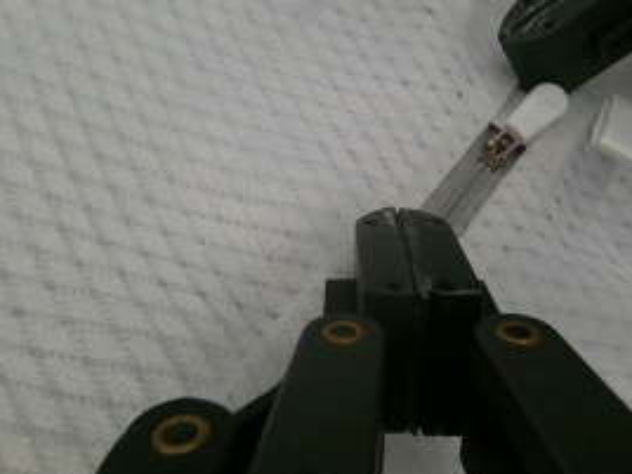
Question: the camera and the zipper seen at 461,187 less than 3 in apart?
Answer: No

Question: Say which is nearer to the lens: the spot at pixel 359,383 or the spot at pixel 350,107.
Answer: The spot at pixel 359,383

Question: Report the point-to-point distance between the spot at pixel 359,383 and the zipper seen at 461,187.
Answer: 3.2 in

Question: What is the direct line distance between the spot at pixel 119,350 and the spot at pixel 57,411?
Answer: 0.6 in

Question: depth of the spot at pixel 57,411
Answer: 3.7 in

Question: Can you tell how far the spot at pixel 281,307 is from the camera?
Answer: 4.3 in

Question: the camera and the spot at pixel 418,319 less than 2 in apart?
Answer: No

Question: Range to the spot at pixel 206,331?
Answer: 4.1 in

